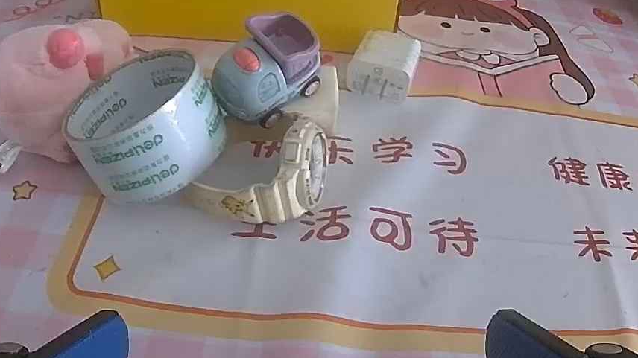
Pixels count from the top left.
Prompt: Viewed from the camera, which direction does the small toy truck seen at <265, 69> move if it trades places with the pink plush toy seen at <42, 85>: left or right?
Response: Left.

Prompt: If this shot were printed on clear film and looked at from the back, would the cream wristwatch seen at <281, 179> appear on the left or right of the white charger seen at <383, 65>?
Response: Right.

Prompt: Which direction, right or left, should a viewer glance to move from the white charger seen at <383, 65> over to the pink plush toy seen at <42, 85> in this picture?
Response: Left.

Prompt: Would a line sliding down from the top of the photo reach the white charger seen at <383, 65> before the cream wristwatch seen at <281, 179>?
Response: Yes.

